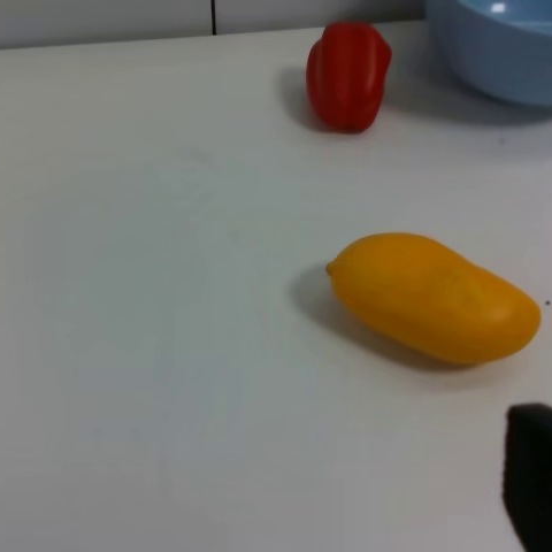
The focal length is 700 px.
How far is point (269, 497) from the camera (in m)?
0.36
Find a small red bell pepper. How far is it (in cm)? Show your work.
Pixel: (350, 75)
Opposite edges: (306, 67), (384, 84)
Size in the image = sqrt((384 - 306)**2 + (84 - 67)**2) = 80 px
Physical size ~ 6.5 cm
Depth = focal length * physical size / size in the image = 700 * 6.5 / 80 = 56.9 cm
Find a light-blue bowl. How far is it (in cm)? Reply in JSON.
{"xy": [520, 47], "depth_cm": 49.8}
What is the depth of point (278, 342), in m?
0.42
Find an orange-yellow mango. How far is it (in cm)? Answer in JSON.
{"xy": [434, 297], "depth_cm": 37.0}
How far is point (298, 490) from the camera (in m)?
0.36
